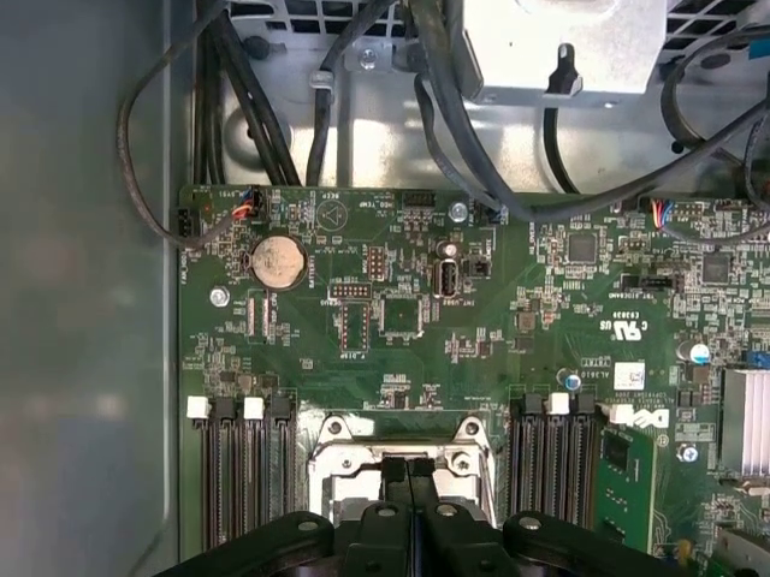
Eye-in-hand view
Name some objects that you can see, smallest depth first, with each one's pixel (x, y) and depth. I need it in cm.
1. silver screw: [532, 524], 10.7 cm
2. black cable: [443, 162], 13.5 cm
3. black cable: [363, 19], 17.3 cm
4. black cable: [675, 123], 18.2 cm
5. black cable: [638, 184], 18.4 cm
6. silver screw: [219, 296], 18.8 cm
7. cylindrical capacitor: [568, 378], 18.9 cm
8. black cable: [240, 61], 19.0 cm
9. silver screw: [458, 213], 19.1 cm
10. cylindrical capacitor: [691, 351], 19.1 cm
11. green circuit board: [406, 314], 19.3 cm
12. black memory slot: [556, 445], 19.4 cm
13. black cable: [256, 130], 19.5 cm
14. black cable: [550, 118], 19.9 cm
15. silver screw: [367, 58], 19.9 cm
16. silver screw: [687, 453], 19.9 cm

